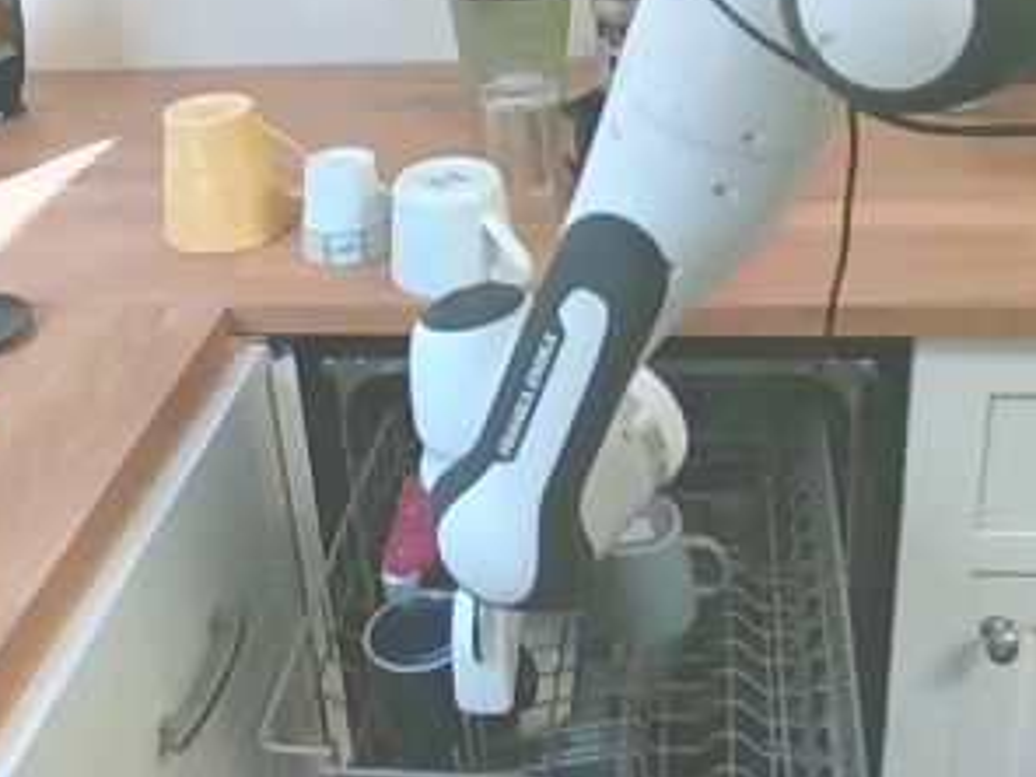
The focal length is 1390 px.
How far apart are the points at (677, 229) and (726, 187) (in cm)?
3.1
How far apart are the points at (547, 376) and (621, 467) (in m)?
0.10
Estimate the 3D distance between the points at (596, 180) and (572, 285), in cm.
5.5
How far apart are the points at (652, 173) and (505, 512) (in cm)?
20.6
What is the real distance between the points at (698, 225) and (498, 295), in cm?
21.0
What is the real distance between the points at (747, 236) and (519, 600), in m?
0.24
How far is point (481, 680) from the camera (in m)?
0.88
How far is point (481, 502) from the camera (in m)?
0.76
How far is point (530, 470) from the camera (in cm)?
73.9
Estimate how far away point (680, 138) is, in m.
0.67
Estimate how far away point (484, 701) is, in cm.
88.1
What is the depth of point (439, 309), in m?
0.86
